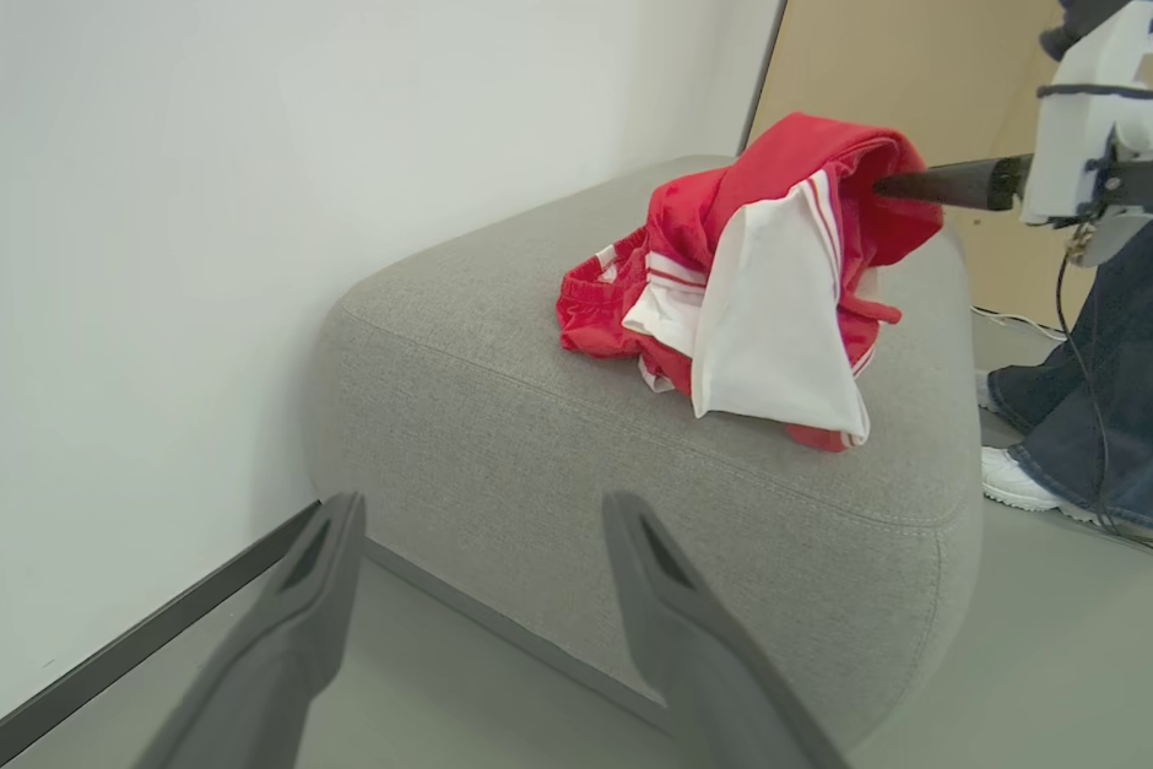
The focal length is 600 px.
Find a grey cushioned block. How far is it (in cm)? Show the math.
Pixel: (482, 427)
Opposite edges: (340, 303), (979, 530)
Apparent size = √((979 - 340)² + (530 - 303)²) = 678 px
True size ≈ 49.9 cm
Depth = focal length · true size / apparent size = 600 · 49.9 / 678 = 44.2 cm
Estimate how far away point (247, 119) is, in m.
0.446
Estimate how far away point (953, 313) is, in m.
0.585
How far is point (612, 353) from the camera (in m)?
0.407
